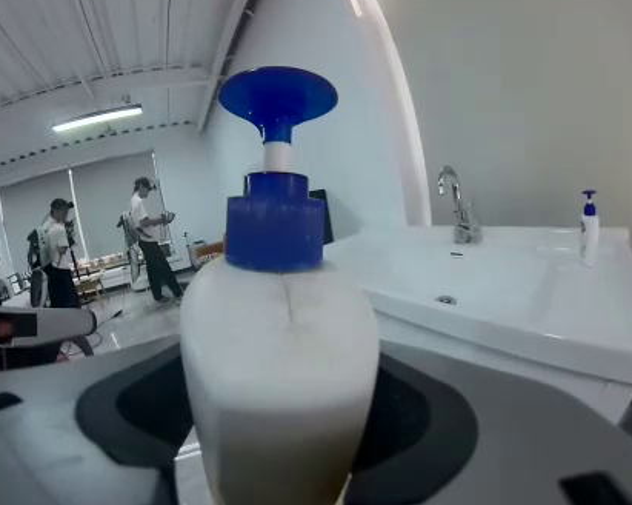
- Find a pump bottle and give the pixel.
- (279, 388)
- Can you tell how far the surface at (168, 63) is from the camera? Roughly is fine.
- Close to 177 centimetres.
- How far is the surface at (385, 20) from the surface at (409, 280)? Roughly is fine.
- Around 123 centimetres.
